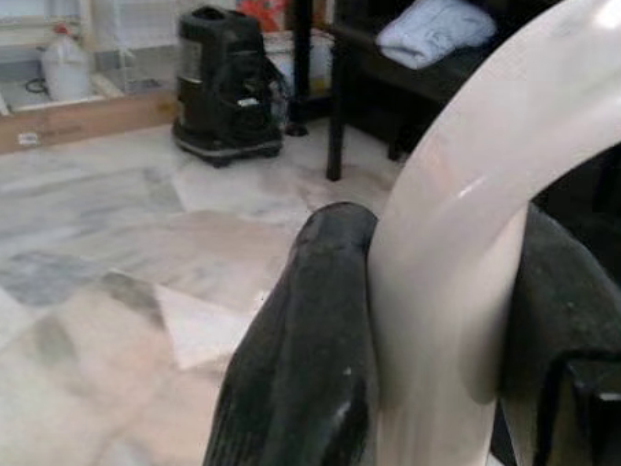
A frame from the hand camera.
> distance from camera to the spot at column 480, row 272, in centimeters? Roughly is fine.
Roughly 6 cm.
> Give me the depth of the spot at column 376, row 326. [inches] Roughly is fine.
3 in or so.
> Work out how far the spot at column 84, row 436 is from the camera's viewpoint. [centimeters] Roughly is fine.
Around 90 cm.
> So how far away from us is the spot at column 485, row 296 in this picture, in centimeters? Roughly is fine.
Maybe 7 cm.
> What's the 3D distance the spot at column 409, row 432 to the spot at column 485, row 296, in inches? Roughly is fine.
They're about 1 in apart.
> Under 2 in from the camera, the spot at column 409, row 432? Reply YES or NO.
NO
